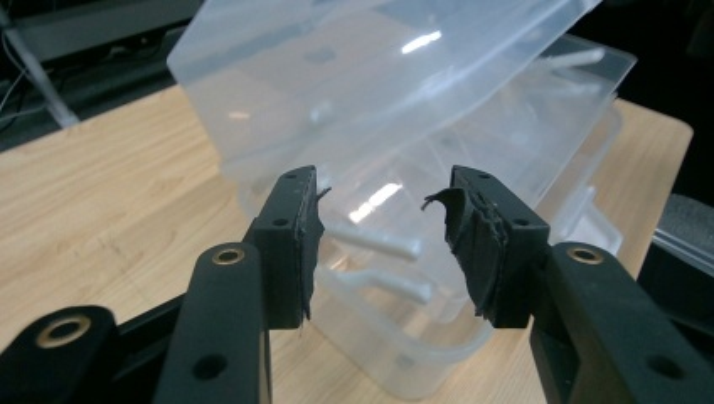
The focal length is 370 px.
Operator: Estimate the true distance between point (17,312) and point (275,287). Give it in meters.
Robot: approx. 0.335 m
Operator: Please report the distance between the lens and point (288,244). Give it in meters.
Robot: approx. 0.079 m
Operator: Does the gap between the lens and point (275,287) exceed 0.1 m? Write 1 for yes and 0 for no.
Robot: 0
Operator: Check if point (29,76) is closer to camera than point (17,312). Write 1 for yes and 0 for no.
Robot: 0
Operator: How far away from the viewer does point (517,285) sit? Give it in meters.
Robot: approx. 0.082 m
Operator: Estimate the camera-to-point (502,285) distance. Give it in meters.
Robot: approx. 0.082 m
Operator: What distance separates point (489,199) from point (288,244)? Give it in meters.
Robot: approx. 0.050 m
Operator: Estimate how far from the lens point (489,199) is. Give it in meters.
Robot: approx. 0.091 m
